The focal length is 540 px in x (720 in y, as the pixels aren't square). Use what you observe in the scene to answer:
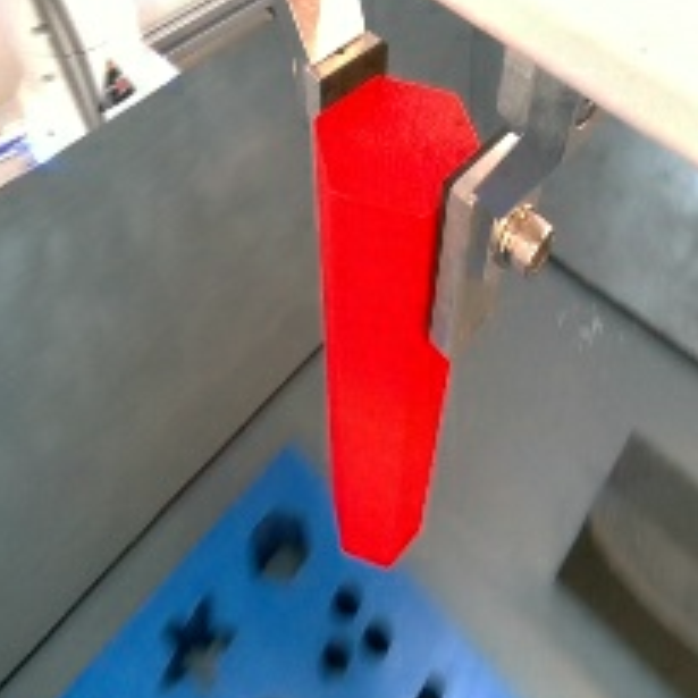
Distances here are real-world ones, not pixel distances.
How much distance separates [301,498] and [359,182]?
271 mm

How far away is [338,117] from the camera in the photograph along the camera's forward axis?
5.61 inches

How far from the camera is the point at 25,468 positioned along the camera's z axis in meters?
0.370

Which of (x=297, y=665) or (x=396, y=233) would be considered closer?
(x=396, y=233)

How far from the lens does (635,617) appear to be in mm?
344

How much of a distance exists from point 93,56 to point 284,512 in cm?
36.5

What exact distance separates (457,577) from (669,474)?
0.568 ft

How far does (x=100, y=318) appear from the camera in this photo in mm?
399

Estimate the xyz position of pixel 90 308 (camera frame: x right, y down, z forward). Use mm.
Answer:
(-190, -22, 396)

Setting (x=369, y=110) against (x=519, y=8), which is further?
(x=369, y=110)

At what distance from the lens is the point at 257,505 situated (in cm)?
37.5

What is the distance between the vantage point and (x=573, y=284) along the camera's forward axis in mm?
542

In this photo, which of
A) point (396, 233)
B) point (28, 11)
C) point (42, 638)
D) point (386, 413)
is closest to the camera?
point (396, 233)

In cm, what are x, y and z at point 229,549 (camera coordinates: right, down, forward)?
(-8.0, 10.2, 36.0)

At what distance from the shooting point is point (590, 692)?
35.4cm

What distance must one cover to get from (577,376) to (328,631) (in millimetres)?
294

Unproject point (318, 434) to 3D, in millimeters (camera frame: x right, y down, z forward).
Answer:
(-26, 55, 461)

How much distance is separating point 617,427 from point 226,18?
0.772m

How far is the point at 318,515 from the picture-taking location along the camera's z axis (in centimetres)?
37.0

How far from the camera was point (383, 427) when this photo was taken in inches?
6.91

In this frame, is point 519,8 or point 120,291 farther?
point 120,291

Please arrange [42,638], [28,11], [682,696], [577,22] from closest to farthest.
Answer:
[577,22]
[682,696]
[42,638]
[28,11]

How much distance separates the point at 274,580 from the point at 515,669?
0.589 ft
